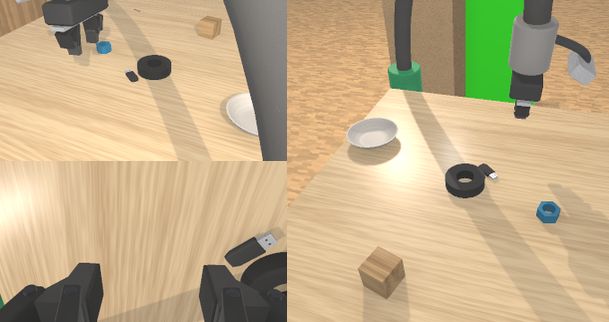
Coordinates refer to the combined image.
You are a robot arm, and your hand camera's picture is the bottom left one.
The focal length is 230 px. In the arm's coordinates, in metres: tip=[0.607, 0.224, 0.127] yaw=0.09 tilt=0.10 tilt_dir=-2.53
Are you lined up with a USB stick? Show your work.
USB stick: at (250, 249)
Going straight down, the gripper lands at: (162, 193)
Offset right in the picture ≈ 0.075 m
Offset up in the picture ≈ -0.045 m
Picture right, in the arm's axes = (cos(yaw), sin(yaw)) = (cos(0.09), sin(0.09)) = (0.996, 0.090)
Picture up, in the arm's axes = (-sin(yaw), cos(yaw)) = (-0.090, 0.996)
Move = offset right × picture right + offset up × picture up = 0.075 × (0.996, 0.090) + (-0.045) × (-0.090, 0.996) = (0.079, -0.038) m
New position = tip + move = (0.607, 0.224) + (0.079, -0.038) = (0.686, 0.186) m
Distance to move = √(0.079² + (-0.038)²) = 0.088 m
Lined up (within 0.02 m)? 0.088 ≥ 0.02, so no
